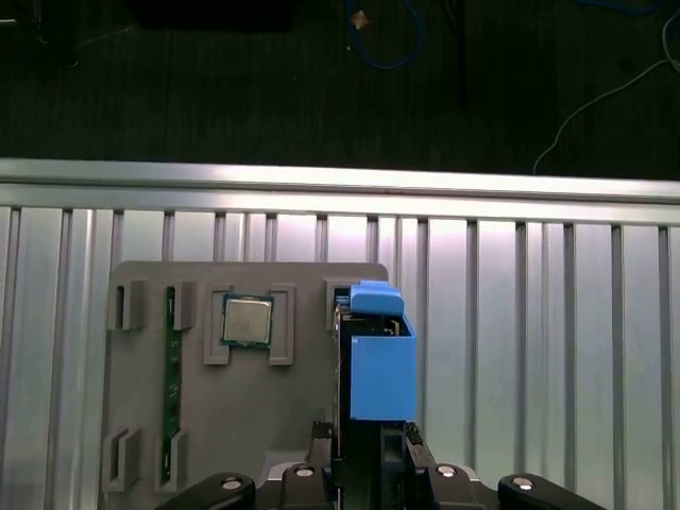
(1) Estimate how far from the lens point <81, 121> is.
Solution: about 1127 mm
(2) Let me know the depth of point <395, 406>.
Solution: about 121 mm
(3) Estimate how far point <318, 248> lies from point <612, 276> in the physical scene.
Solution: about 238 mm
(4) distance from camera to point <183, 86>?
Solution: about 1140 mm
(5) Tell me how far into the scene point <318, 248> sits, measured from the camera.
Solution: about 329 mm
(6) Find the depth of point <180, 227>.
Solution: about 323 mm
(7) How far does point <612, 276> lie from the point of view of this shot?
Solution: about 336 mm
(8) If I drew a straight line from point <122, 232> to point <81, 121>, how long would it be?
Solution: about 1026 mm
